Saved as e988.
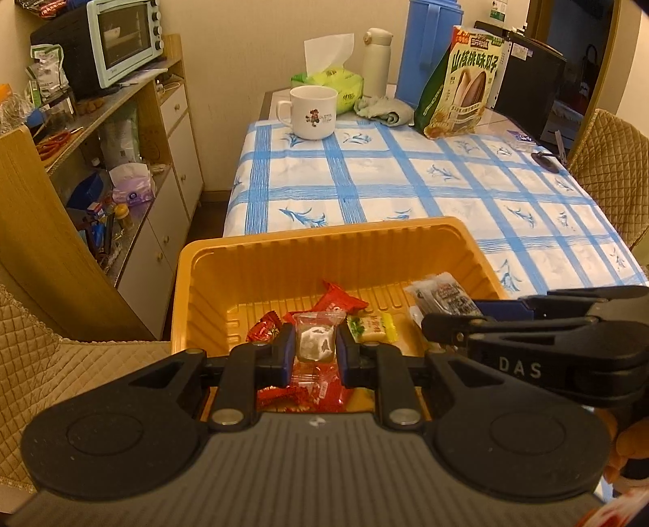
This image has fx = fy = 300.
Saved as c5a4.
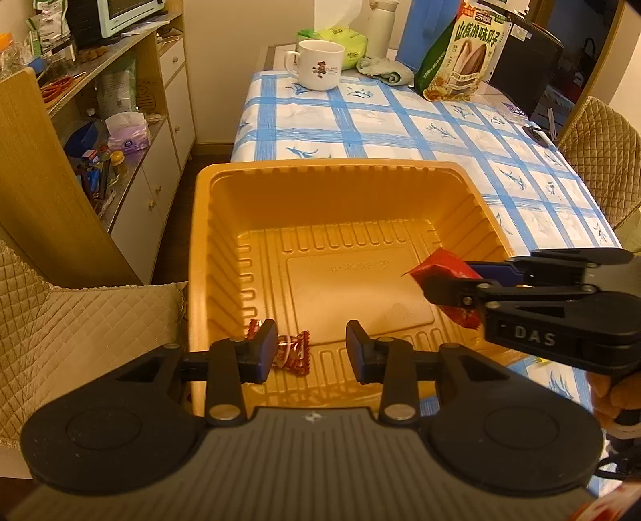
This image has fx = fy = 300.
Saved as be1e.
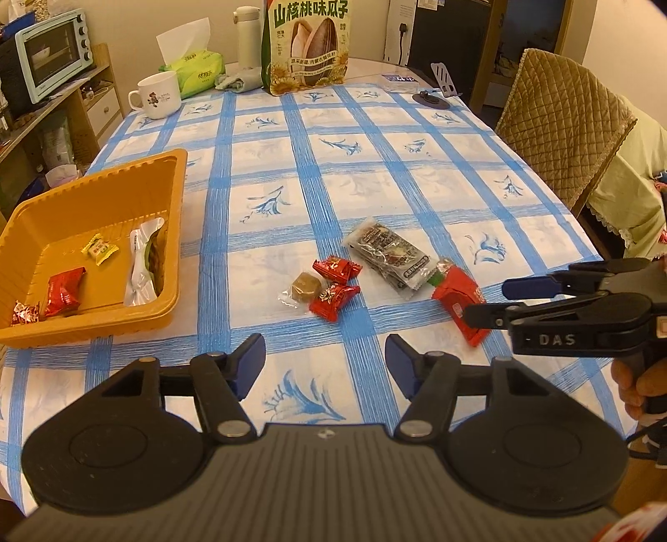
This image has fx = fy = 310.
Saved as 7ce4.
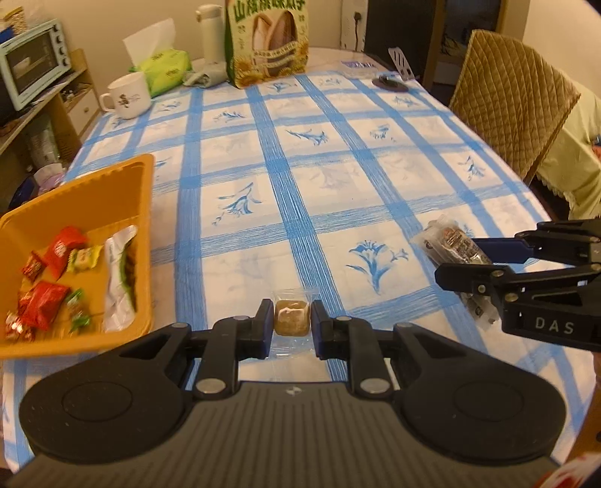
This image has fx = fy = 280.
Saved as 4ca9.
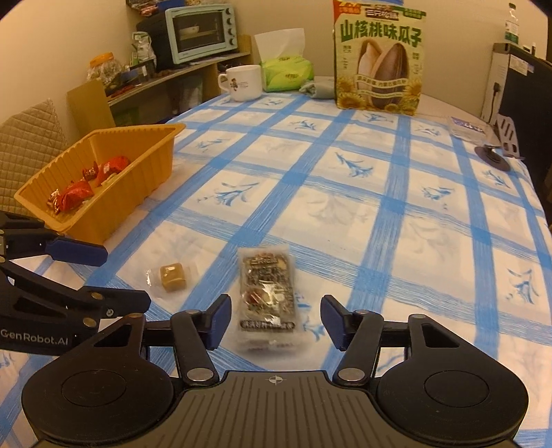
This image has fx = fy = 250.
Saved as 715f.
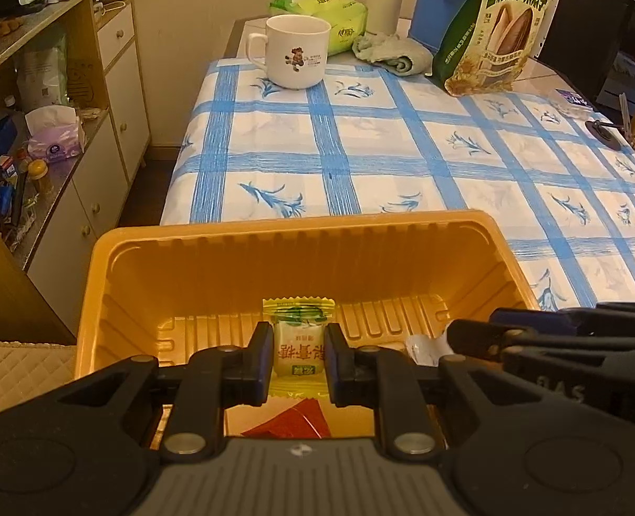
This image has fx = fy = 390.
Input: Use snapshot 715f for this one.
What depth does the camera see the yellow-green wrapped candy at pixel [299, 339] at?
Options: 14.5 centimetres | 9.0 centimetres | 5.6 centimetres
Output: 14.5 centimetres
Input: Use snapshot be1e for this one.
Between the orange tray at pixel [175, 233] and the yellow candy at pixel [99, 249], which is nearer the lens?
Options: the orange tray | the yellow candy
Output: the orange tray
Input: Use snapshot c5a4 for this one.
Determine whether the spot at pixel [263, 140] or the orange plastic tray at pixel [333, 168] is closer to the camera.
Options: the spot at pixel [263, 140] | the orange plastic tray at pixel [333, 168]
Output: the orange plastic tray at pixel [333, 168]
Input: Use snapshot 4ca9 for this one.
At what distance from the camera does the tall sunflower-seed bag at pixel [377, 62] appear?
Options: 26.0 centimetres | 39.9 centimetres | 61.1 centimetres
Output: 39.9 centimetres
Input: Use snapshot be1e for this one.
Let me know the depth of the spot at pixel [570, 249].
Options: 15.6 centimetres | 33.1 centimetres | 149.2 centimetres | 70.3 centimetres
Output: 33.1 centimetres
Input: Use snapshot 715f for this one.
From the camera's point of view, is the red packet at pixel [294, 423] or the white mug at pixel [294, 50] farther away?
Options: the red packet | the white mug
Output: the white mug
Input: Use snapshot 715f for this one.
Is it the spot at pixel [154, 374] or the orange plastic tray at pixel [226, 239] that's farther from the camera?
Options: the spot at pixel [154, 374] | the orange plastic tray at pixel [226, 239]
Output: the orange plastic tray at pixel [226, 239]
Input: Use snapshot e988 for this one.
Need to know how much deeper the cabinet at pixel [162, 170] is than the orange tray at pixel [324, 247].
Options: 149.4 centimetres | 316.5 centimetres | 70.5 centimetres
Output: 70.5 centimetres
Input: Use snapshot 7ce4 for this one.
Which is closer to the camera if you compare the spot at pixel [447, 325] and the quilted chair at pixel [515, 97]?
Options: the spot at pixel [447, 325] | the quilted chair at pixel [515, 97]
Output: the spot at pixel [447, 325]
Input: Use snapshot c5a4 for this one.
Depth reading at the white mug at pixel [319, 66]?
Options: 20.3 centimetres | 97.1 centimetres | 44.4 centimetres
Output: 44.4 centimetres
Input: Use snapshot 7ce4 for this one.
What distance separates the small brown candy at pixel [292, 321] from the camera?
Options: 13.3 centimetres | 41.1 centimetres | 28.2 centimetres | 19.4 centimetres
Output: 13.3 centimetres
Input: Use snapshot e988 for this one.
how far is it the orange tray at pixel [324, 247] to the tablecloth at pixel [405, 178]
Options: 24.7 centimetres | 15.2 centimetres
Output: 24.7 centimetres
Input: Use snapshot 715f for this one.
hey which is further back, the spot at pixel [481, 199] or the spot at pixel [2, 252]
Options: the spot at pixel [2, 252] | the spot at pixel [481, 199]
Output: the spot at pixel [2, 252]
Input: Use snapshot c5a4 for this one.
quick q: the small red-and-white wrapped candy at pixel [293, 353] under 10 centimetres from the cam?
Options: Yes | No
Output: No
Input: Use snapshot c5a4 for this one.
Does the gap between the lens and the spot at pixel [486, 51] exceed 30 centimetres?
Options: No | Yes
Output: Yes
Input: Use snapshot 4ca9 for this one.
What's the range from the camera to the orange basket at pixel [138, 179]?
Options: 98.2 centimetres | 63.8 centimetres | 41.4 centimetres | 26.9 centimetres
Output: 26.9 centimetres
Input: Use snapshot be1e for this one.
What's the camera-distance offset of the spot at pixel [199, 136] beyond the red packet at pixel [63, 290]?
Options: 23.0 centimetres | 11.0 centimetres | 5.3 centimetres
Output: 23.0 centimetres
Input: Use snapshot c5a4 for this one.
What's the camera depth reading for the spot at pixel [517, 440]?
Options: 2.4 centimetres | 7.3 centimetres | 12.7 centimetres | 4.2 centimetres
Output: 4.2 centimetres
